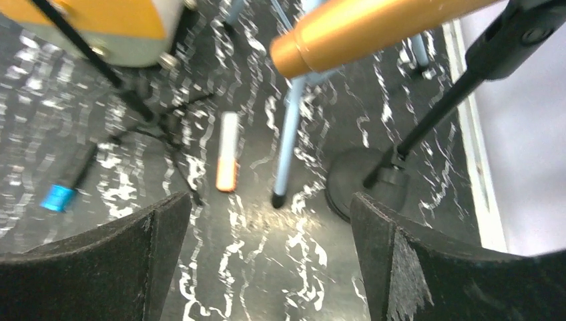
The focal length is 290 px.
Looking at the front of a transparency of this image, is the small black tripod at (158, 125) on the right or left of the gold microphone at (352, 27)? Left.
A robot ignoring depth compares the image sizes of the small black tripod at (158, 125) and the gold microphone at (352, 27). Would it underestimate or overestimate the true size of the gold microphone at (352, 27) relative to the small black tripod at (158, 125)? Overestimate.
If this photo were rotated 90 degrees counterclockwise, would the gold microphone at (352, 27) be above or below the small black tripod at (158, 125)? Above.
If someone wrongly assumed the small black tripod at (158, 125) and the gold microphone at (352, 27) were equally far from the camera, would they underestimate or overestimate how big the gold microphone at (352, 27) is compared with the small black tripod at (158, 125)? Overestimate.
